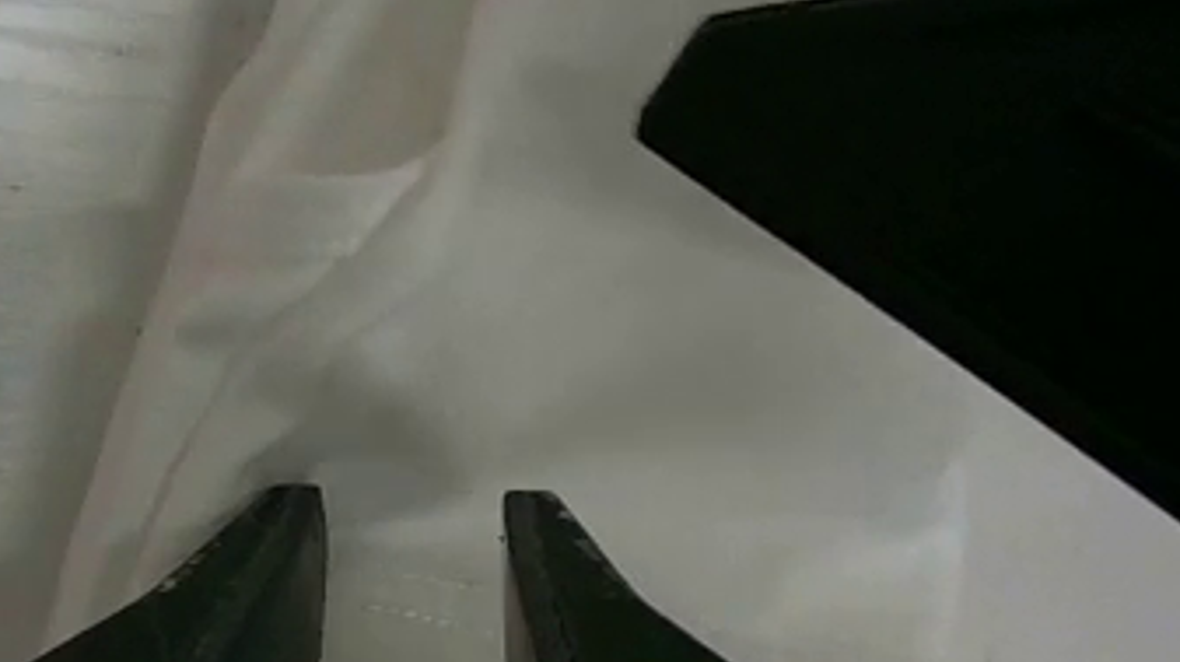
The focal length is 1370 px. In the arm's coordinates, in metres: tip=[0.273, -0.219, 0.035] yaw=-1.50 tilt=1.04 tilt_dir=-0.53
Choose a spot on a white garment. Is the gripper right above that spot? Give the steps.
White garment: pixel (439, 299)
Spot straight below the gripper: (325, 505)
Gap right in the picture ~ 0.015 m
Gap up in the picture ~ 0.023 m
Picture right, in the arm's axes = (cos(yaw), sin(yaw)) = (cos(-1.50), sin(-1.50)) = (0.071, -0.997)
Picture up, in the arm's axes = (-sin(yaw), cos(yaw)) = (0.997, 0.071)
Move = gap right * picture right + gap up * picture up = 0.015 * (0.071, -0.997) + 0.023 * (0.997, 0.071) = (0.024, -0.013) m
Goal = tip + move = (0.273, -0.219) + (0.024, -0.013) = (0.297, -0.232) m
Length of the move = sqrt(0.024**2 + (-0.013)**2) = 0.027 m
Lined up (within 0.02 m)? 0.027 >= 0.02, so no
